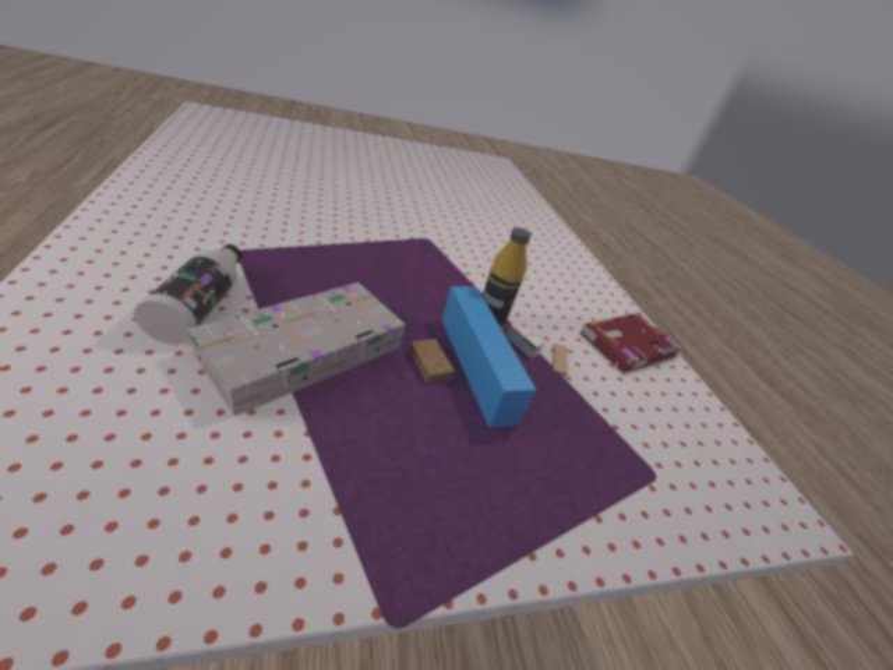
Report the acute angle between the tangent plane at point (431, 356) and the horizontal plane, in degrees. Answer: 0
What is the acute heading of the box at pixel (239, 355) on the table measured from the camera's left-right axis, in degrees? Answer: 43
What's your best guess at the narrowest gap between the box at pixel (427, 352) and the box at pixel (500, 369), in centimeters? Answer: 2.4
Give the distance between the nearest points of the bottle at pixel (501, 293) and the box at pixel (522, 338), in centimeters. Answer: 1.4
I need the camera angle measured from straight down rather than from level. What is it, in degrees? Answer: 53
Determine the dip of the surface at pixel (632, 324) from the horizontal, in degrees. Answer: 0
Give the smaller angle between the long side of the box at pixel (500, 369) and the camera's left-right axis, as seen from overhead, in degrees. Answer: 73
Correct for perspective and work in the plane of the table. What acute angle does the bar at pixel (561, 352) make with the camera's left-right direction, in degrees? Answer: 77
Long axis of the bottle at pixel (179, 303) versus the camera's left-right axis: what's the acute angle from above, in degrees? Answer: 86
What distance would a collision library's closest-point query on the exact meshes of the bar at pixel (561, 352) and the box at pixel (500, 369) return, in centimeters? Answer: 10.3
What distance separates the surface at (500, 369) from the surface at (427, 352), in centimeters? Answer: 12.1
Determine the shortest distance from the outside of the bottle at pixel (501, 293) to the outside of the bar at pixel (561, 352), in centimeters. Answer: 8.8
